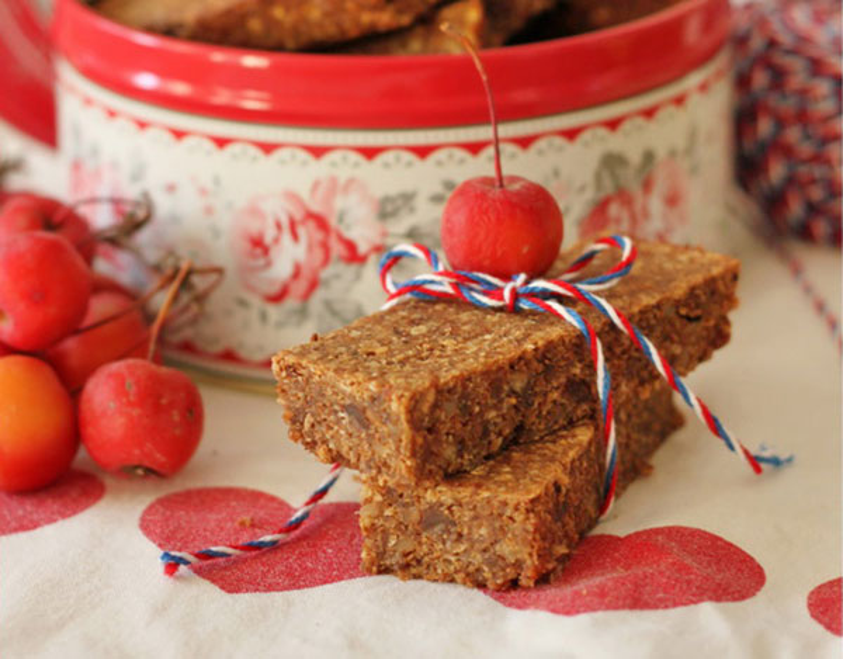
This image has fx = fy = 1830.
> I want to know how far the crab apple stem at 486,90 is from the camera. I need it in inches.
Depth: 14.7 in.
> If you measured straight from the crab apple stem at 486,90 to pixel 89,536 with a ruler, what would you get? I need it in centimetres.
It's about 11.9 cm.
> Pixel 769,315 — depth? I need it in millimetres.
Its depth is about 446 mm.
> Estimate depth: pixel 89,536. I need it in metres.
Looks like 0.355 m.
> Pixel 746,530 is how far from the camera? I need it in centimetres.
35.0 cm from the camera.
